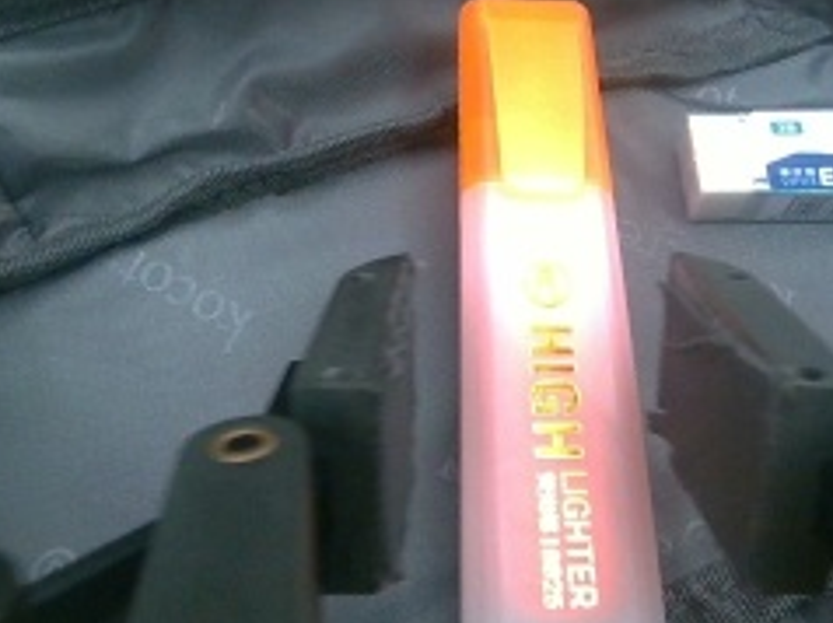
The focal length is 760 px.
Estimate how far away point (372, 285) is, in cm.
9.3
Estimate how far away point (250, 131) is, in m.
0.14
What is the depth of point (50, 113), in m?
0.13
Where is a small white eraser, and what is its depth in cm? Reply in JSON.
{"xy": [799, 162], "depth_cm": 13.2}
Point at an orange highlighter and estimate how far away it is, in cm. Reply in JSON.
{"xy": [561, 579], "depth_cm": 9.1}
